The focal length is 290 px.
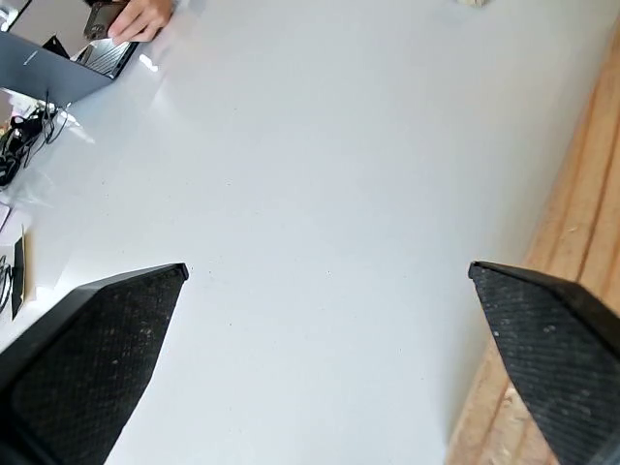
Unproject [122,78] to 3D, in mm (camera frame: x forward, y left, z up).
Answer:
(551, 367, 324)

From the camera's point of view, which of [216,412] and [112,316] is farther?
[216,412]

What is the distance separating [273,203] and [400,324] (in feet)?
0.434

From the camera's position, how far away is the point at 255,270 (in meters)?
0.212

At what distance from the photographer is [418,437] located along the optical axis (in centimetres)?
12.7

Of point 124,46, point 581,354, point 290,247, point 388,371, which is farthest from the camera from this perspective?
point 124,46

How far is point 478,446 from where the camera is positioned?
4.30 inches

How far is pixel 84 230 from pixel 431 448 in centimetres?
46.1

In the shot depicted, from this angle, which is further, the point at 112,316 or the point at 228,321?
the point at 228,321

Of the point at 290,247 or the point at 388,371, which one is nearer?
the point at 388,371

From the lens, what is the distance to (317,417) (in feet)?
0.496

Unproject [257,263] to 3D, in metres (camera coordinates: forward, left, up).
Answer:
(0.214, 0.044, -0.010)

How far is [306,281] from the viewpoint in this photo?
0.187 m

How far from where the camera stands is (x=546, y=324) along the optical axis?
0.063 meters

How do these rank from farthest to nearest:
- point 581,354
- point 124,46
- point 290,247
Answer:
point 124,46, point 290,247, point 581,354

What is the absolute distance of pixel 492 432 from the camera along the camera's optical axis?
10.7 centimetres

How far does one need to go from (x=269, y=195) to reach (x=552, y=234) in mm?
180

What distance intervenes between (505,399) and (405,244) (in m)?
0.082

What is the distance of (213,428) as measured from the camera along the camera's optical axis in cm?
18.0

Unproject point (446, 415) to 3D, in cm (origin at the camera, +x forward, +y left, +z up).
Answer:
(12.6, -5.5, -7.0)

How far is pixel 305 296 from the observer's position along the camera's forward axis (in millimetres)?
183

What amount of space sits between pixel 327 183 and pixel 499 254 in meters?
0.116

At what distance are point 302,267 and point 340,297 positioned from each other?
36 millimetres
